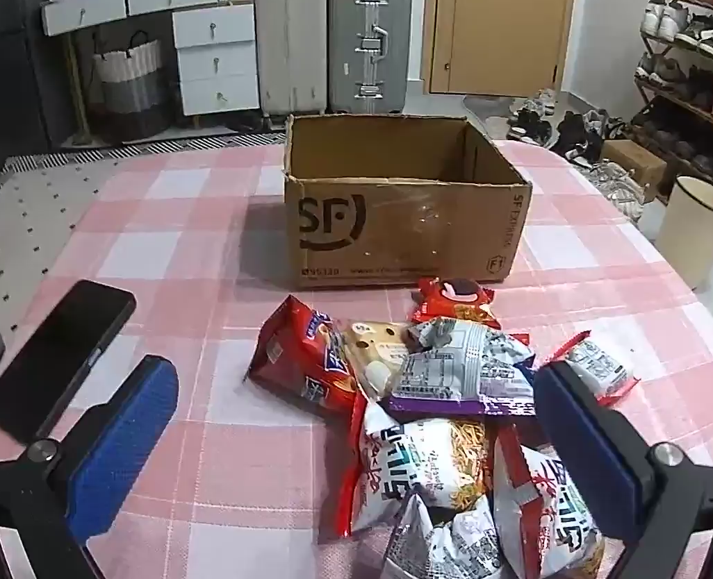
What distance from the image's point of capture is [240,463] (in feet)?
0.94

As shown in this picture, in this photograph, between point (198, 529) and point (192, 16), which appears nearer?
point (198, 529)

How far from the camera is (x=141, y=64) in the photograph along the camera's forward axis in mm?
1997

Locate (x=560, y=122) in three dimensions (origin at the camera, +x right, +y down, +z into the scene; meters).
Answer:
(1.262, -0.998, 2.290)

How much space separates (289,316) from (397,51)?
222.9 cm

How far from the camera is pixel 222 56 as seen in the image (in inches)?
80.65

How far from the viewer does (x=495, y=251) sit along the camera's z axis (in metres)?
0.42

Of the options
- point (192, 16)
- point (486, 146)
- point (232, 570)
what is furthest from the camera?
point (192, 16)

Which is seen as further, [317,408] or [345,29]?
[345,29]

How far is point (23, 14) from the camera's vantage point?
1.53m

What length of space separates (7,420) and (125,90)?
2426mm

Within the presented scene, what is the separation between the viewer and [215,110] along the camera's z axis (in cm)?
225.4

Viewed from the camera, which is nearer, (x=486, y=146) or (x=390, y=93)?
(x=486, y=146)

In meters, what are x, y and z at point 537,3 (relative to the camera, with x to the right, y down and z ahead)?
(1.364, -2.082, 2.469)

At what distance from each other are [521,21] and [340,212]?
10.323 feet

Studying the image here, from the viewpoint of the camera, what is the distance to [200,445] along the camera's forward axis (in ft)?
0.96

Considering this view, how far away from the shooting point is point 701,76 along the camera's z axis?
4.937 ft

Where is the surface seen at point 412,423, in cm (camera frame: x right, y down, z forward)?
(3.5, 8.4, 26.0)

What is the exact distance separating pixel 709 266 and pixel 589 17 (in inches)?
91.15

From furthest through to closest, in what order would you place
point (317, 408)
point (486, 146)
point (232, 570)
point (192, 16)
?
1. point (192, 16)
2. point (486, 146)
3. point (317, 408)
4. point (232, 570)

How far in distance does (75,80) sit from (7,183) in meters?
0.81

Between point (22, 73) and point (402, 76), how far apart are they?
7.750 ft

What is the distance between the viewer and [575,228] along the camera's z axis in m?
0.55
